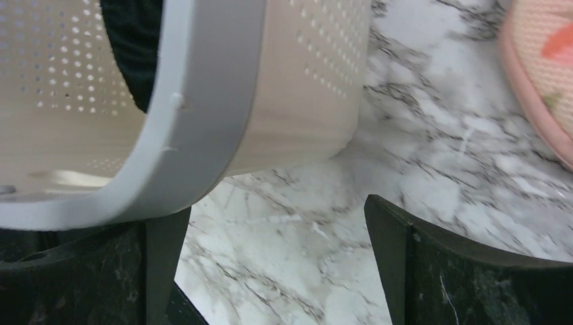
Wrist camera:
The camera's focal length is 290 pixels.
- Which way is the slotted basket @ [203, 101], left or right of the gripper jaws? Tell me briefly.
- From the hand's current position, the slotted basket @ [203, 101] is to the left.
